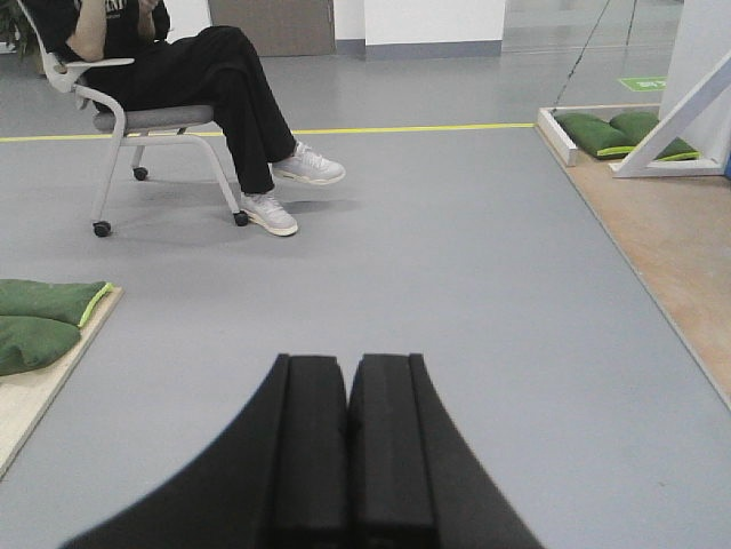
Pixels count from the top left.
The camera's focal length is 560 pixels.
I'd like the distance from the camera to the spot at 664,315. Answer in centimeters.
148.3 centimeters
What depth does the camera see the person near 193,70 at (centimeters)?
177.1 centimeters
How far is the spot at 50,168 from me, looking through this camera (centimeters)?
258.0 centimeters
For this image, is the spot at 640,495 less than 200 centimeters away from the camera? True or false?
true
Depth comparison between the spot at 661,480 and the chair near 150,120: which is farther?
the chair near 150,120
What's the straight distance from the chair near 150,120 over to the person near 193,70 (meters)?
0.216 meters
